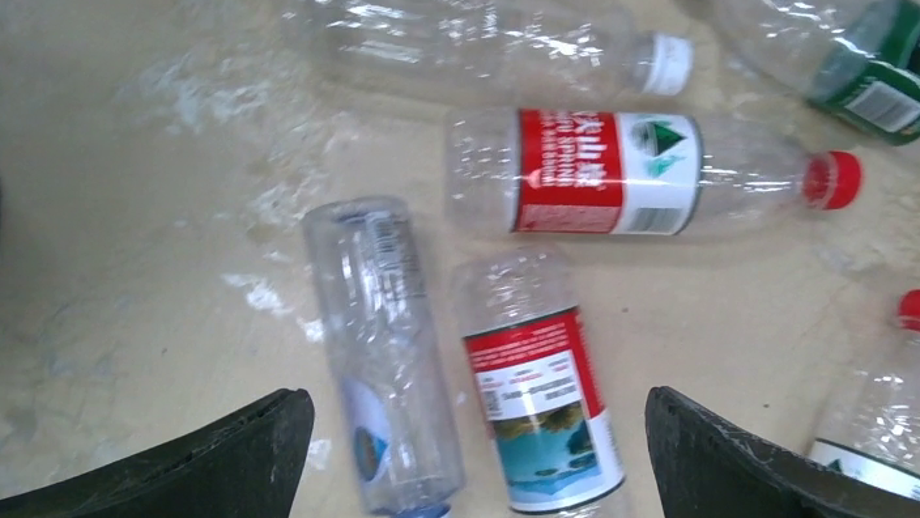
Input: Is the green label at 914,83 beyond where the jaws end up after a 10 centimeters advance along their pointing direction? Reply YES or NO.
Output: YES
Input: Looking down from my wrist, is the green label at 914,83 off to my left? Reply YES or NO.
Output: NO
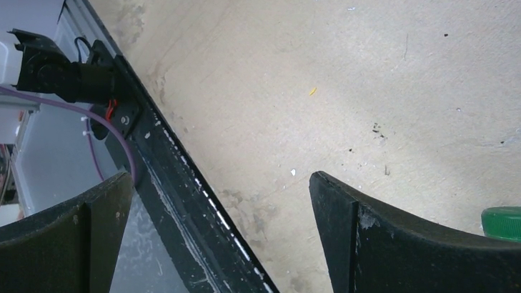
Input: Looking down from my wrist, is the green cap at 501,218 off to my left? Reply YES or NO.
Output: NO
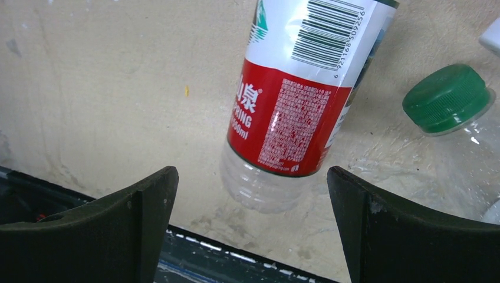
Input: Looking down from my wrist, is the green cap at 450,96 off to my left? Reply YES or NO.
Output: NO
